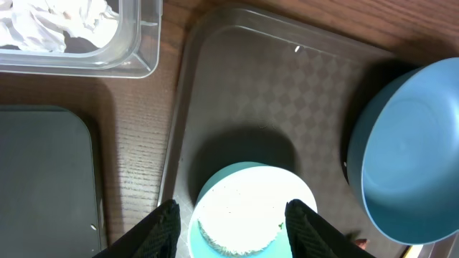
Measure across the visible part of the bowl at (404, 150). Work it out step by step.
Actual size ≈ 18.1 cm
Edge pixels: (403, 76), (403, 243)
Apparent size = 243 - 76 = 167 px
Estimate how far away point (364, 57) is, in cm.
25.0
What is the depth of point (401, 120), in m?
0.276
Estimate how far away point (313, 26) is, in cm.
23.2
